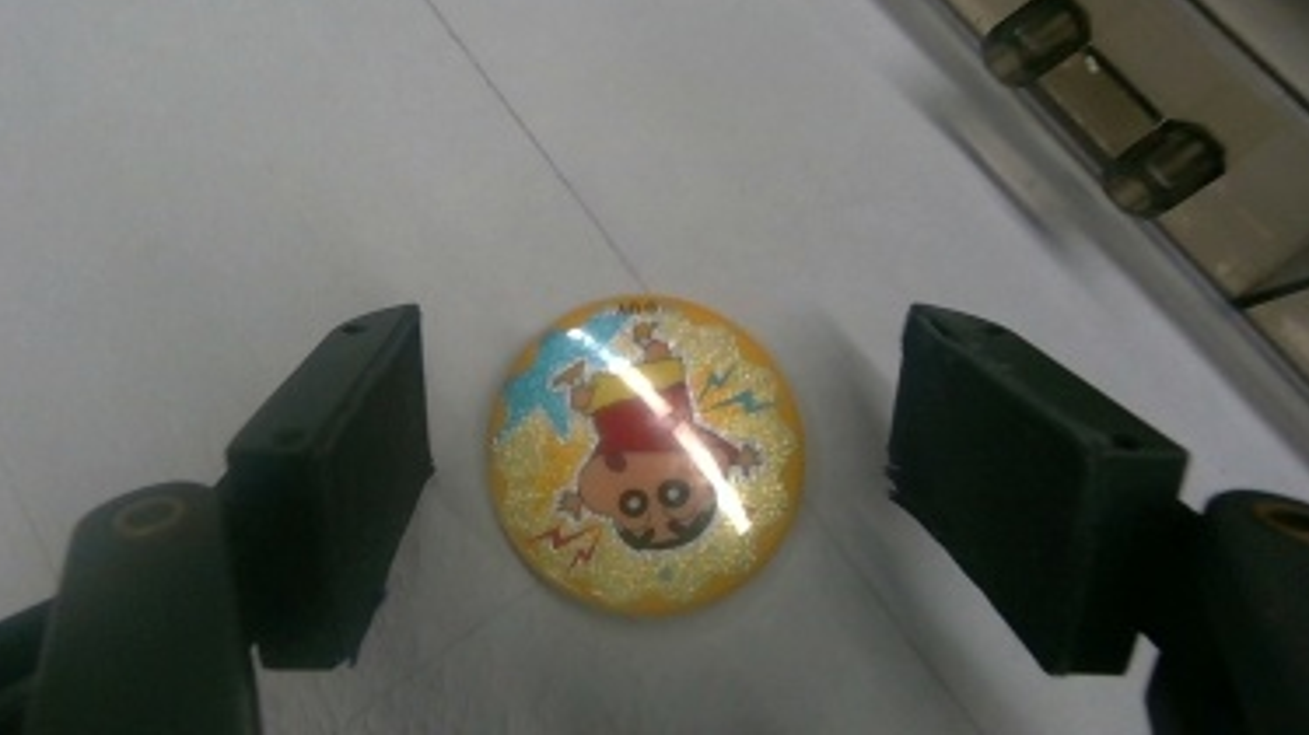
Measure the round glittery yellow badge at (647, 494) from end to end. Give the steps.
True size ≈ 4.3 cm
Opposite edges: (647, 299), (647, 614)
Size in pixels = 614 - 299 = 315 px
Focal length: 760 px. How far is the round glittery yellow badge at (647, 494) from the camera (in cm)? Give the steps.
Distance = focal length × true size / size in pixels = 760 × 4.3 / 315 = 10.4 cm
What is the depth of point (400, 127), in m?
0.124
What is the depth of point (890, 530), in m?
0.107
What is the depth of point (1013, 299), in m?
0.116
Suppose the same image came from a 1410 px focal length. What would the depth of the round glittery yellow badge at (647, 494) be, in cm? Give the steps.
Distance = focal length × true size / size in pixels = 1410 × 4.3 / 315 = 19.2 cm
